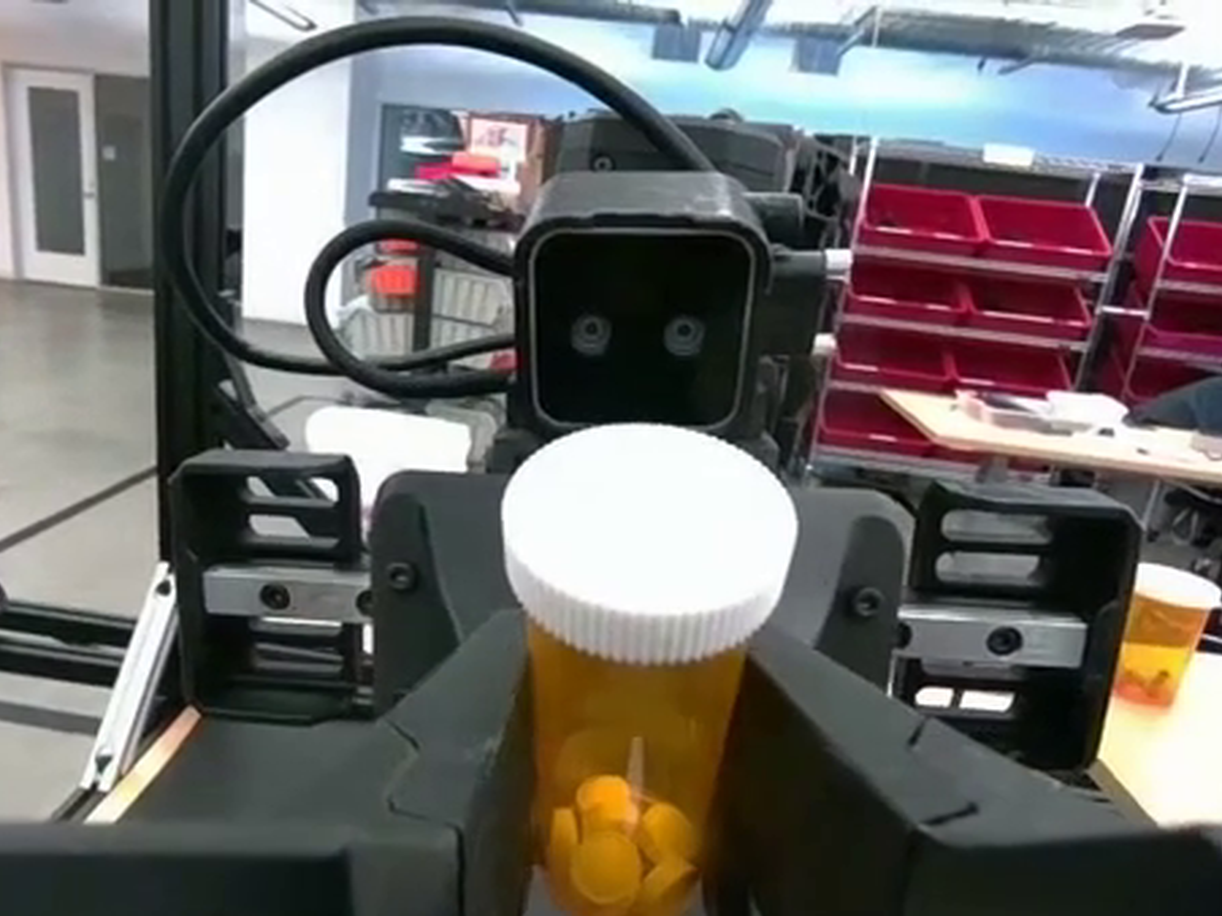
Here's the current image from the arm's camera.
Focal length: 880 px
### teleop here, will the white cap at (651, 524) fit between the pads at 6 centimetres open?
yes

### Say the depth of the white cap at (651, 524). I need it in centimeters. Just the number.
8.1

